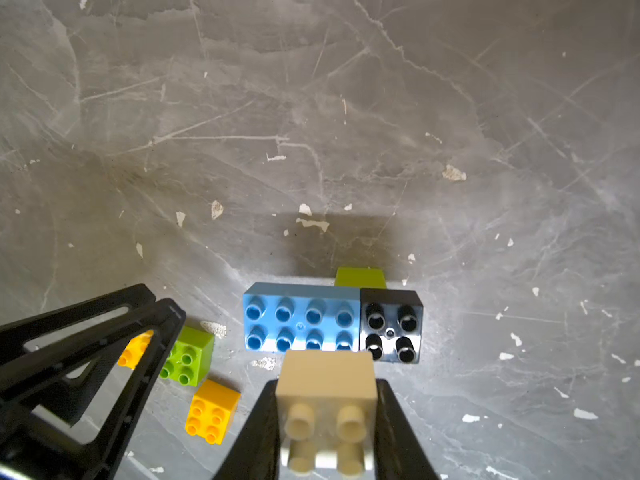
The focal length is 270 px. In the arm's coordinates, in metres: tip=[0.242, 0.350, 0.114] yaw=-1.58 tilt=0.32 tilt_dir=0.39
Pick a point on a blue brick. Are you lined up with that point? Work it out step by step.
Blue brick: pixel (299, 317)
Where the gripper would land: (323, 395)
Offset right in the picture ≈ -0.019 m
Offset up in the picture ≈ 0.006 m
Picture right, in the arm's axes = (cos(yaw), sin(yaw)) = (cos(-1.58), sin(-1.58)) = (-0.009, -1.000)
Picture up, in the arm's axes = (-sin(yaw), cos(yaw)) = (1.000, -0.009)
Move = offset right × picture right + offset up × picture up = -0.019 × (-0.009, -1.000) + 0.006 × (1.000, -0.009) = (0.006, 0.019) m
Target = tip + move = (0.242, 0.350) + (0.006, 0.019) = (0.248, 0.369) m
Distance to move = √(0.006² + 0.019²) = 0.01992 m
Lined up (within 0.02 m)? 0.01992 < 0.02, so yes
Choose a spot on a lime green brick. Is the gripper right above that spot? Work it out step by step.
Lime green brick: pixel (187, 365)
Where the gripper would land: (323, 395)
Offset right in the picture ≈ -0.116 m
Offset up in the picture ≈ -0.056 m (as if seen from straight overhead; perspective puts the point's pixel above the landing spot)
Picture right, in the arm's axes = (cos(yaw), sin(yaw)) = (cos(-1.58), sin(-1.58)) = (-0.009, -1.000)
Picture up, in the arm's axes = (-sin(yaw), cos(yaw)) = (1.000, -0.009)
Move = offset right × picture right + offset up × picture up = -0.116 × (-0.009, -1.000) + (-0.056) × (1.000, -0.009) = (-0.055, 0.117) m
Target = tip + move = (0.242, 0.350) + (-0.055, 0.117) = (0.187, 0.467) m
Distance to move = √((-0.055)² + 0.117²) = 0.129 m
Lined up (within 0.02 m)? 0.129 ≥ 0.02, so no
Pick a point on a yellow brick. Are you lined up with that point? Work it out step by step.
Yellow brick: pixel (216, 401)
Where the gripper would land: (323, 395)
Offset right in the picture ≈ -0.096 m
Offset up in the picture ≈ -0.085 m
Picture right, in the arm's axes = (cos(yaw), sin(yaw)) = (cos(-1.58), sin(-1.58)) = (-0.009, -1.000)
Picture up, in the arm's axes = (-sin(yaw), cos(yaw)) = (1.000, -0.009)
Move = offset right × picture right + offset up × picture up = -0.096 × (-0.009, -1.000) + (-0.085) × (1.000, -0.009) = (-0.084, 0.097) m
Target = tip + move = (0.242, 0.350) + (-0.084, 0.097) = (0.158, 0.447) m
Distance to move = √((-0.084)² + 0.097²) = 0.128 m
Lined up (within 0.02 m)? 0.128 ≥ 0.02, so no
